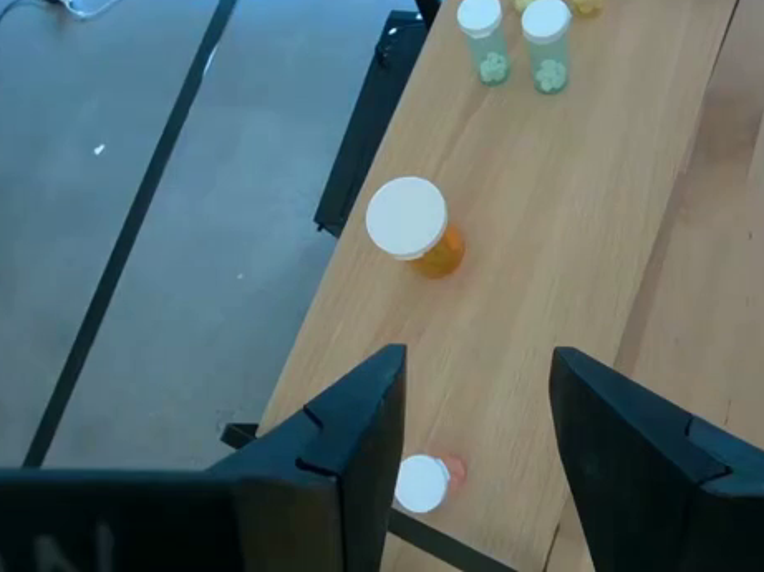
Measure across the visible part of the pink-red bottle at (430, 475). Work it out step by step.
True span ~ 2.6 cm
Edge pixels: (430, 455), (430, 511)
Apparent span = 511 - 455 = 56 px
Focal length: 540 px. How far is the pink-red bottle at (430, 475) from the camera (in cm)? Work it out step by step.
Distance from the camera = focal length * true span / apparent span = 540 * 2.6 / 56 = 25.1 cm
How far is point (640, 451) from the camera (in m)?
0.07
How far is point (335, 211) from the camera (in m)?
0.97
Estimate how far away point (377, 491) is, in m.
0.07
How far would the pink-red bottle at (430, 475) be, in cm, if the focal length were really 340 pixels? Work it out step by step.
Distance from the camera = focal length * true span / apparent span = 340 * 2.6 / 56 = 15.8 cm
